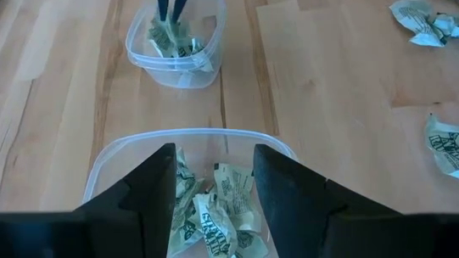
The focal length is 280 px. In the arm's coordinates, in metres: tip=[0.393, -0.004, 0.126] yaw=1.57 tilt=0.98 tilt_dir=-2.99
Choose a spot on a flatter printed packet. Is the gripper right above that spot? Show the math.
Flatter printed packet: at (441, 133)
Going straight down, the gripper lands at: (238, 213)
Error right in the image ≈ 0.146 m
Error up in the image ≈ 0.047 m
Image right, in the arm's axes = (cos(yaw), sin(yaw)) = (cos(1.57), sin(1.57)) = (0.001, 1.000)
Image up, in the arm's axes = (-sin(yaw), cos(yaw)) = (-1.000, 0.001)
Move = error right * image right + error up * image up = 0.146 * (0.001, 1.000) + 0.047 * (-1.000, 0.001) = (-0.047, 0.146) m
New position = tip + move = (0.393, -0.004) + (-0.047, 0.146) = (0.346, 0.142) m
Length of the move = sqrt((-0.047)^2 + 0.146^2) = 0.153 m
Lined up (within 0.02 m)? 0.153 >= 0.02, so no
